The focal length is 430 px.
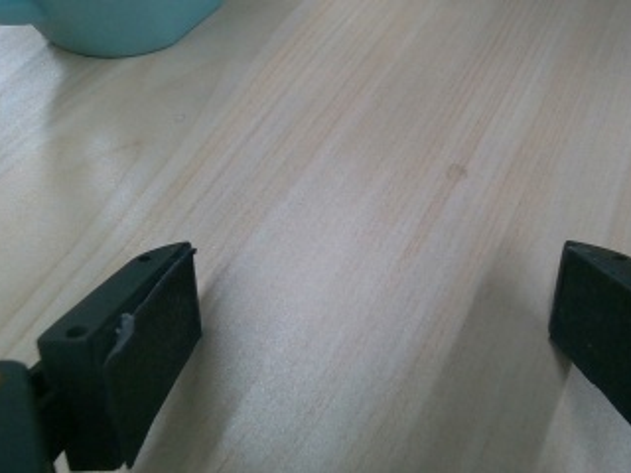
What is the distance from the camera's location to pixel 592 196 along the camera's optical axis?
11.6 cm

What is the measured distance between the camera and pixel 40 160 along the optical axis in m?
0.127

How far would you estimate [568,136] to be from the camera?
0.414 ft

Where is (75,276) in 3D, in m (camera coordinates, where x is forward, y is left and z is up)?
(0.109, 0.060, -0.010)

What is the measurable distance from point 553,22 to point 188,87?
132mm

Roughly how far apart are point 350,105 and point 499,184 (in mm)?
51

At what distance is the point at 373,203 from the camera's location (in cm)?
11.7

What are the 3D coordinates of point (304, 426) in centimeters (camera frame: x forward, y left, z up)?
(9.1, 0.2, -4.0)

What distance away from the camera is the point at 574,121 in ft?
0.423

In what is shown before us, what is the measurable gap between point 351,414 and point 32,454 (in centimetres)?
6.0

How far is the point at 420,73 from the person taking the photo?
0.140 m

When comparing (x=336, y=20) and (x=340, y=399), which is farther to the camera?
(x=336, y=20)

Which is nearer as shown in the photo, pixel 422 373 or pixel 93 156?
pixel 422 373

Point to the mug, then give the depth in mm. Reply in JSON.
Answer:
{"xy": [101, 24], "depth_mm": 134}

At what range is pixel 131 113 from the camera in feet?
0.441

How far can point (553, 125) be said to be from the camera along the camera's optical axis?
0.128 meters

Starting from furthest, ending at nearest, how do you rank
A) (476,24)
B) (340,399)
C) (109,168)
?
1. (476,24)
2. (109,168)
3. (340,399)

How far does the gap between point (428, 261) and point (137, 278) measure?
69mm
